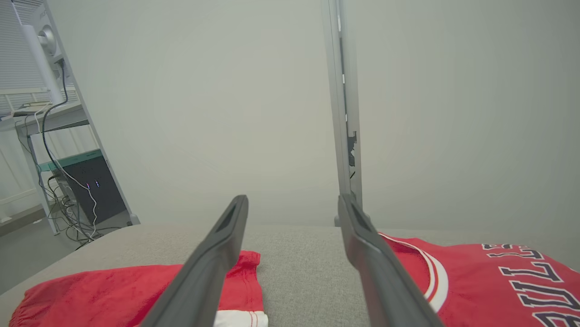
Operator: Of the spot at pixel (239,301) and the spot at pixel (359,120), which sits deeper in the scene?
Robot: the spot at pixel (359,120)
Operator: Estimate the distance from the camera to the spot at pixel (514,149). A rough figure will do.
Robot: roughly 21 inches
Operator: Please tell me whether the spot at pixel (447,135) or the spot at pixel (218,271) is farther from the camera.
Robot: the spot at pixel (447,135)
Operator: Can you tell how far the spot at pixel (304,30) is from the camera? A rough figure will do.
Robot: roughly 23 inches
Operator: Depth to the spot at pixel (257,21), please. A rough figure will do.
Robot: roughly 24 inches
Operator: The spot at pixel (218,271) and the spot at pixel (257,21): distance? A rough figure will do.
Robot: roughly 27 inches
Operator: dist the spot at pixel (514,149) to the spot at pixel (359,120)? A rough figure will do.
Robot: roughly 15 inches
